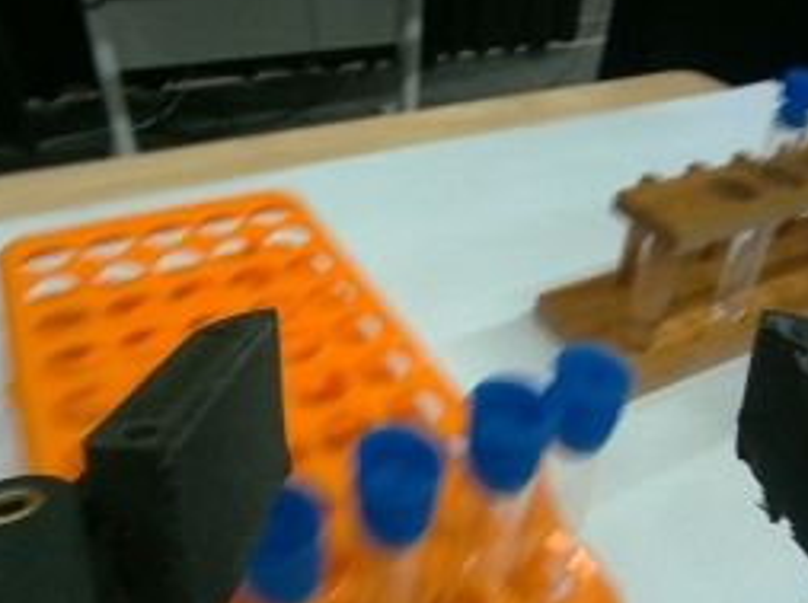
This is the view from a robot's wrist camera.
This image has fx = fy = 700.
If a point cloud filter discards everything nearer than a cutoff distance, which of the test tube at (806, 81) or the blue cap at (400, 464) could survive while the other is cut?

the test tube

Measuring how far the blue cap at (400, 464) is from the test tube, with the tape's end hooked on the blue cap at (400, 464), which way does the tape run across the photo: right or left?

right

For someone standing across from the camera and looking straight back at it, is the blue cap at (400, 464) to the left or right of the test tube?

right

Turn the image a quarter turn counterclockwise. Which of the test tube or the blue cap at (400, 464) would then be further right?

the blue cap

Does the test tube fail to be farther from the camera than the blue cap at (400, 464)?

no

